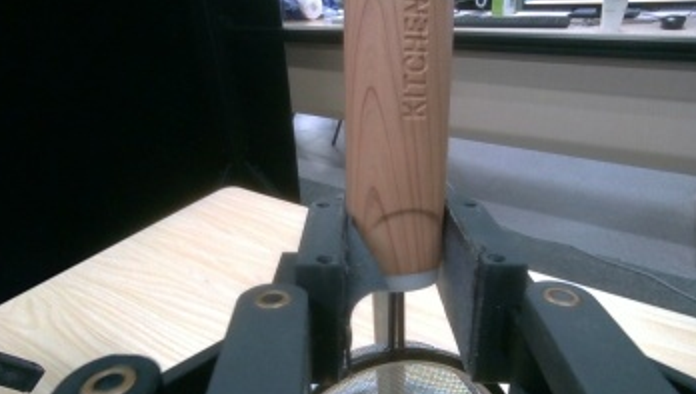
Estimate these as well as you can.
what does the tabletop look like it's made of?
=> light wood or wood laminate
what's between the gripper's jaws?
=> the utensil's handle
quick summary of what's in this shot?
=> A dark gripper is holding a kitchen utensil with a wood-look handle and a mesh part below it, over a light tabletop in a room with desks behind.
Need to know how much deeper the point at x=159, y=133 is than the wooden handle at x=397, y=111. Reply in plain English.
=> Along the viewing axis, the point at x=159, y=133 lies beyond the wooden handle at x=397, y=111 by 4.0 feet.
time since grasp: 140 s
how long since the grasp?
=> It's been 140 s since the grasp.
